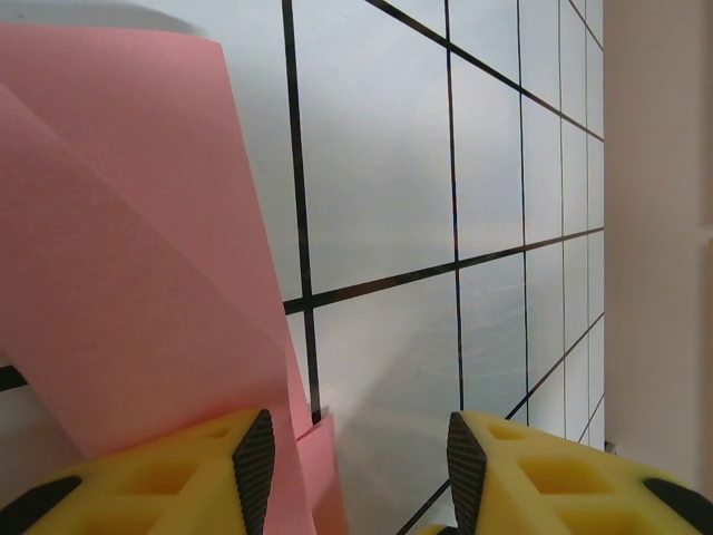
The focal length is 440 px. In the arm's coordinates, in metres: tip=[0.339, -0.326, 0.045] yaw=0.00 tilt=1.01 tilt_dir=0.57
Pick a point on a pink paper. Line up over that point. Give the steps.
Pink paper: at (315, 446)
Going straight down, the gripper lands at: (254, 402)
Error right in the image ≈ 0.025 m
Error up in the image ≈ -0.019 m
Image right, in the arm's axes = (cos(yaw), sin(yaw)) = (cos(0.00), sin(0.00)) = (1.000, 0.000)
Image up, in the arm's axes = (-sin(yaw), cos(yaw)) = (0.000, 1.000)
Move = error right × image right + error up × image up = 0.025 × (1.000, 0.000) + (-0.019) × (0.000, 1.000) = (0.025, -0.019) m
New position = tip + move = (0.339, -0.326) + (0.025, -0.019) = (0.364, -0.345) m
Length of the move = √(0.025² + (-0.019)²) = 0.031 m
Already lined up (within 0.02 m)? 0.031 ≥ 0.02, so no
